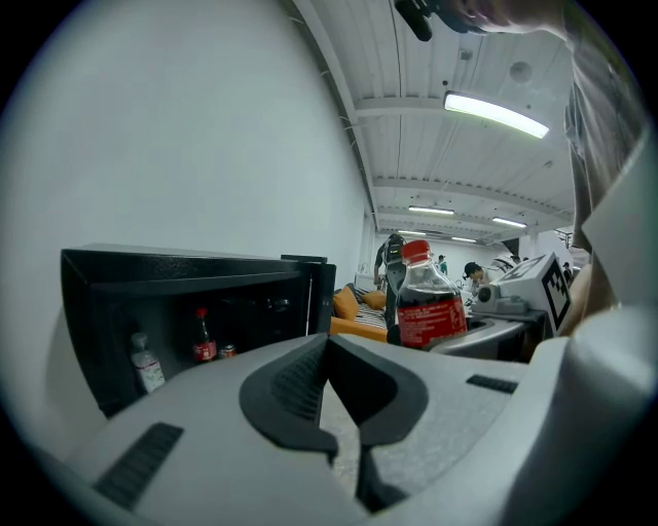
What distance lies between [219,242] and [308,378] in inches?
23.94

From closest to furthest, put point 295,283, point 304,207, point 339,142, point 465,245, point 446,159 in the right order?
point 295,283, point 304,207, point 339,142, point 446,159, point 465,245

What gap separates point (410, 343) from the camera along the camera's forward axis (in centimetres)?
11.5

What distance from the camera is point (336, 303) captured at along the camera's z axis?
5.238 feet

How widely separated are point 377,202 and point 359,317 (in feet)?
11.36

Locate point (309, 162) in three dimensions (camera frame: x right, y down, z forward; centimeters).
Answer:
(-14.3, -74.9, 104.5)

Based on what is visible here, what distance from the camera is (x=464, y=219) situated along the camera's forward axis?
364.8 cm

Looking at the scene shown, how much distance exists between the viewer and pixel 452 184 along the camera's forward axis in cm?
254.8

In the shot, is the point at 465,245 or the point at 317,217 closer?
the point at 317,217

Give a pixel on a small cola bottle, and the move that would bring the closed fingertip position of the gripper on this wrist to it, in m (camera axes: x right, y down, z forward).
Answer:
(205, 338), offset (-0.309, 0.133, 0.186)

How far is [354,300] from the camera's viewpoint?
73.63 inches

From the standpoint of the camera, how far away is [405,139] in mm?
1792

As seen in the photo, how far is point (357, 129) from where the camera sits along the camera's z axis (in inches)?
62.24

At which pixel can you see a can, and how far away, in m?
(226, 351), 0.354 m

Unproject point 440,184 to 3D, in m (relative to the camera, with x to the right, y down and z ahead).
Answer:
(2.324, -1.628, 2.626)

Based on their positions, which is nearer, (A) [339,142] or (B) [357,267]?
(A) [339,142]

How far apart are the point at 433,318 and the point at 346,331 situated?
1252 millimetres

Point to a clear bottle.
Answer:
[147, 365]

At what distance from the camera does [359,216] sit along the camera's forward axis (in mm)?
2941

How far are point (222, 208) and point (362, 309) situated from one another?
81.79 inches
